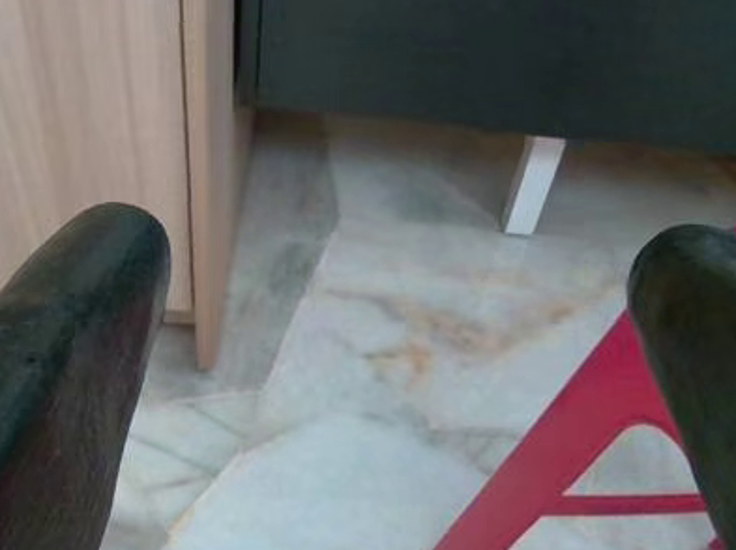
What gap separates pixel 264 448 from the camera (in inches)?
28.50

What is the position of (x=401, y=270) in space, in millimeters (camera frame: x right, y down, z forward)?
(40, -6, 915)

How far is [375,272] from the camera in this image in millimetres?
909

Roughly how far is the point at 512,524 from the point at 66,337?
456mm

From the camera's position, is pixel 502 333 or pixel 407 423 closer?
pixel 407 423

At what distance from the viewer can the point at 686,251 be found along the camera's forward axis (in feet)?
0.313

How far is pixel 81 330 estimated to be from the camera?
2.83 inches

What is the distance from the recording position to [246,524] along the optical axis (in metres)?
0.670

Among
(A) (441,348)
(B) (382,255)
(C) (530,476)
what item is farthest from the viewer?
(B) (382,255)

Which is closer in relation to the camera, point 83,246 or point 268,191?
point 83,246

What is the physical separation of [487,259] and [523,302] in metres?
0.077

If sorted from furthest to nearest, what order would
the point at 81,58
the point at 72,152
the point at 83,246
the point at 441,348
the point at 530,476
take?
the point at 441,348 > the point at 72,152 > the point at 81,58 > the point at 530,476 > the point at 83,246

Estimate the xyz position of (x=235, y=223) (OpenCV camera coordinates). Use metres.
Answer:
(-0.150, -0.058, 0.845)

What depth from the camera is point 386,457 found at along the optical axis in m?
0.735

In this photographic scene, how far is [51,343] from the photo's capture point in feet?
0.223

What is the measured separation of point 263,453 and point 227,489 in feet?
0.157

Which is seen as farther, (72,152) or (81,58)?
(72,152)

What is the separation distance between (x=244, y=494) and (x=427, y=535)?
16.8cm

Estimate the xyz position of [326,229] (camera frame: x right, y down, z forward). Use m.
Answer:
(-0.053, -0.058, 0.951)

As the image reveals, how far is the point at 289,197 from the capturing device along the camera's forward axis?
981 mm

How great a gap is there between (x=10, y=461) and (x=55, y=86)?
1.744ft

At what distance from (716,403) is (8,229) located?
64.4 cm

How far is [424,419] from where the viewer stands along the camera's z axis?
2.532 ft
